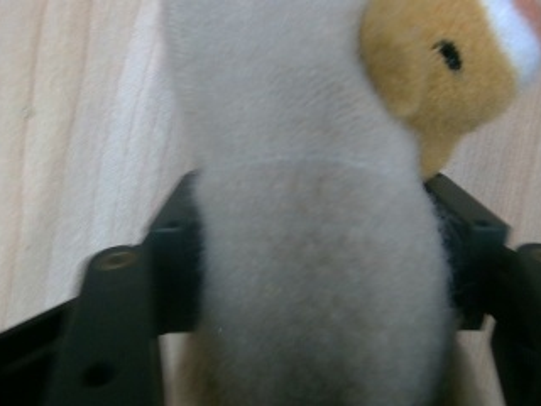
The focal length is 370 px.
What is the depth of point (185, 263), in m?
0.08
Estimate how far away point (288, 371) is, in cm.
6.7
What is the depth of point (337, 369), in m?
0.07
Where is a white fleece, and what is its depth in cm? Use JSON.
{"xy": [323, 334], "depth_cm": 6.6}
